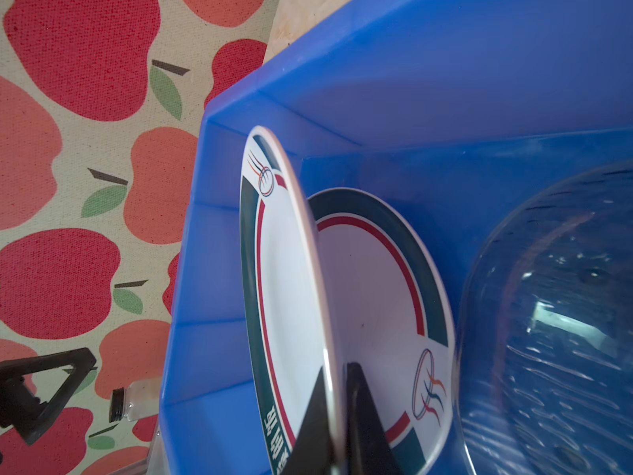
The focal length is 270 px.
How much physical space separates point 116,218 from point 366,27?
489 mm

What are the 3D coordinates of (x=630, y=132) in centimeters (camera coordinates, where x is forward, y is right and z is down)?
(8.9, 11.9, -3.7)

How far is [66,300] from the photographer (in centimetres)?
46.2

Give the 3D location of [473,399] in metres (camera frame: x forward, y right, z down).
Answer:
(0.113, 0.069, 0.066)

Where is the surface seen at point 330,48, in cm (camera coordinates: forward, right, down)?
(9.4, 0.5, -6.4)

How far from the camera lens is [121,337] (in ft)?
1.758

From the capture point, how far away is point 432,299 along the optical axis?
133mm

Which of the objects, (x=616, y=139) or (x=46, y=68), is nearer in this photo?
(x=616, y=139)

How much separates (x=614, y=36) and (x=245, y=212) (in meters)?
0.185

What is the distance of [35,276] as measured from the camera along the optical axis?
1.397 ft

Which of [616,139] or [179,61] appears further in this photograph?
[179,61]

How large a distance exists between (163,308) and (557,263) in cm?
61.2

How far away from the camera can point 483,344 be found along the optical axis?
0.111m

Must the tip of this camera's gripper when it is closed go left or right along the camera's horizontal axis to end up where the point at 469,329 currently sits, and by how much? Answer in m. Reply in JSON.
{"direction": "right", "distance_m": 0.061}

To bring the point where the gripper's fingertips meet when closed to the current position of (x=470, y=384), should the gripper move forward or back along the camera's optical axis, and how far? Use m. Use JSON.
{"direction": "forward", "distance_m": 0.019}

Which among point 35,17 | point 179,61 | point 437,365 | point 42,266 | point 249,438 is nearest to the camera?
point 437,365

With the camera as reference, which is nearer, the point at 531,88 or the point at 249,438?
the point at 531,88

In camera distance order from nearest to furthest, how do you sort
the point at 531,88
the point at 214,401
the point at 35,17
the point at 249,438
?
the point at 531,88 → the point at 249,438 → the point at 214,401 → the point at 35,17

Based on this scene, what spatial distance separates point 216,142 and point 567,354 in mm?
251

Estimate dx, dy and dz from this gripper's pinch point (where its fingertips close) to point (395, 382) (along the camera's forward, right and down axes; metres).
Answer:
(0.056, 0.038, 0.031)

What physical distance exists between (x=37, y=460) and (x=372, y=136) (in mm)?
813

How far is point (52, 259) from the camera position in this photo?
42.7cm

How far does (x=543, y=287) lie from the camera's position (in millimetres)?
98

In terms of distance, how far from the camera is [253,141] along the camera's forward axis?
14.6cm

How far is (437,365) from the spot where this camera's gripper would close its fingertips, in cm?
6.2

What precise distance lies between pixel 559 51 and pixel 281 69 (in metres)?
0.102

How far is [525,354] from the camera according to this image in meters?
0.102
